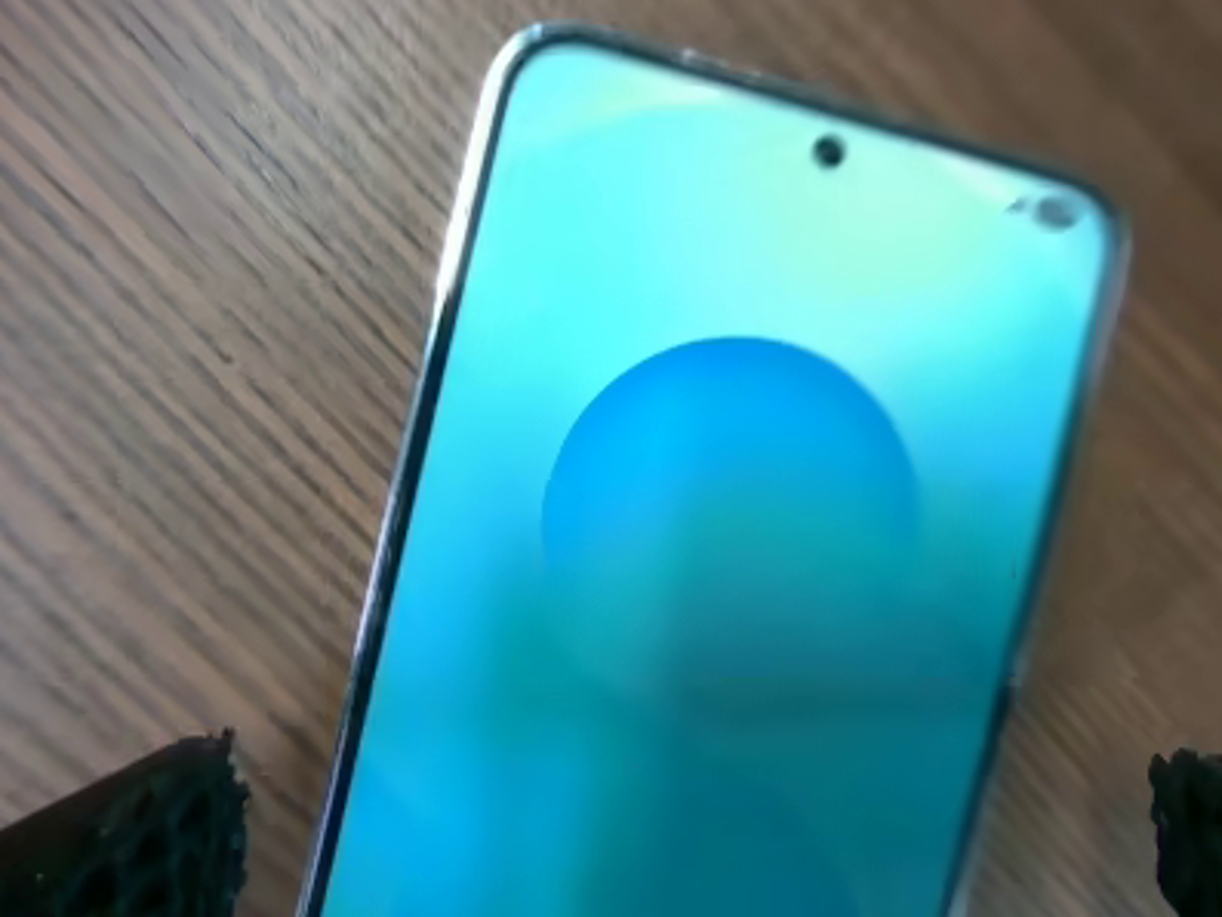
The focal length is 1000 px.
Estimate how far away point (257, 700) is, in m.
0.110
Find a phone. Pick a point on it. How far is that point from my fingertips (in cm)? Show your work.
Where the fingertips would meet: pixel (712, 799), depth ≈ 9.5 cm
Phone: pixel (777, 300), depth ≈ 11.0 cm
Ahead = object depth - fingertip depth = 11.0 - 9.5 = 1.5 cm
Right of the fingertips ≈ 0.7 cm
Down from the fingertips ≈ -5.0 cm
Straight-line distance = √(ahead² + right² + down²) = √(1.5² + 0.7² + (-5.0)²) = 5.3 cm
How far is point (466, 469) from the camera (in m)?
0.106
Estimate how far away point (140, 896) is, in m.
0.080
